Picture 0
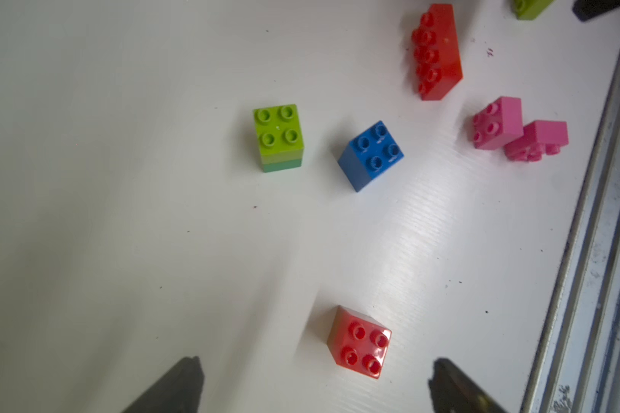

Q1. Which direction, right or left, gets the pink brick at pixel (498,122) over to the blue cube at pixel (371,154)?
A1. left

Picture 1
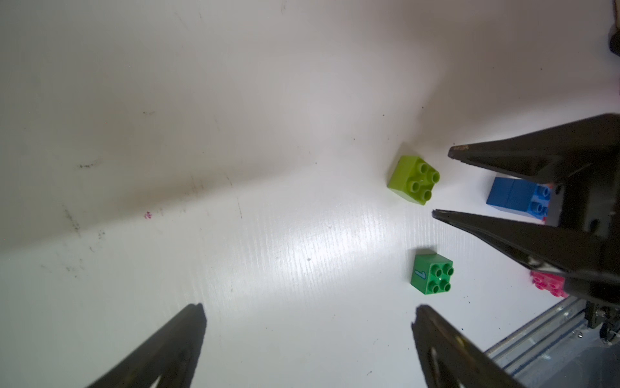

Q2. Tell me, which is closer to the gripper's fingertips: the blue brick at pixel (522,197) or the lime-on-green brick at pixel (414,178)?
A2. the lime-on-green brick

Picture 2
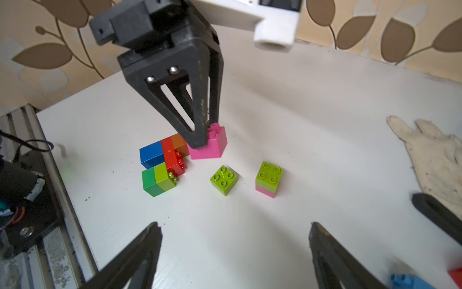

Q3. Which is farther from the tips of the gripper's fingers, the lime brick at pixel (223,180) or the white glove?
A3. the white glove

